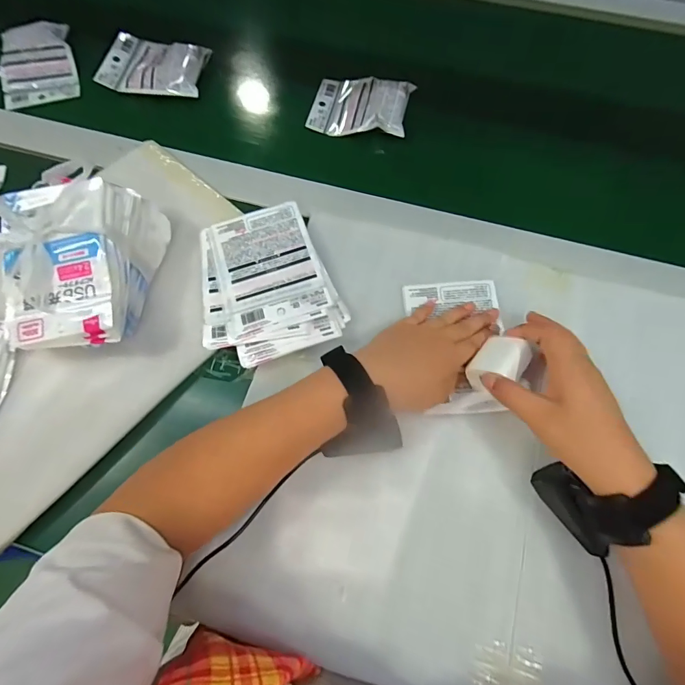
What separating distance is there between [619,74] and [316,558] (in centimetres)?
80.1

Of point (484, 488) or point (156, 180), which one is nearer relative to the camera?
point (484, 488)

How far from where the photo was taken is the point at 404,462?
350mm

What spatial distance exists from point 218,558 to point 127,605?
0.284 feet

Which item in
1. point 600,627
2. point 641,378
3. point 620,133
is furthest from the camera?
point 620,133

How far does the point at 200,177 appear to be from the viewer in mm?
471

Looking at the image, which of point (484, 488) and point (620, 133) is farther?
point (620, 133)

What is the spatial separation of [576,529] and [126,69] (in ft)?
2.481

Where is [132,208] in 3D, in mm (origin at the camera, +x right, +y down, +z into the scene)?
(-207, -132, 373)

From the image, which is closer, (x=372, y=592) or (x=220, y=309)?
(x=372, y=592)

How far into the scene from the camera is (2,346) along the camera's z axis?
36.7 cm

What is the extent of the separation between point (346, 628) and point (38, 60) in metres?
0.794

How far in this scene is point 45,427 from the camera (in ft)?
1.152

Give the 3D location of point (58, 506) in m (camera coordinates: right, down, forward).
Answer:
(-0.256, 0.148, 0.340)

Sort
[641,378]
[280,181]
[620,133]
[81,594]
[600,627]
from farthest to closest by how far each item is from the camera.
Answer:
[620,133]
[280,181]
[641,378]
[600,627]
[81,594]

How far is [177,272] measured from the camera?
1.319ft

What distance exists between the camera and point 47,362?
0.374 meters

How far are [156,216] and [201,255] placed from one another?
64 mm

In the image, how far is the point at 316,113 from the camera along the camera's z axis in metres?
0.503

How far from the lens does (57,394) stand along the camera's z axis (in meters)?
0.365

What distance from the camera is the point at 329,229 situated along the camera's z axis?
0.431 meters

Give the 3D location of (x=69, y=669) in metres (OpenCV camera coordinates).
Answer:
(-0.133, 0.159, 0.184)

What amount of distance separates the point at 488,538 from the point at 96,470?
358mm
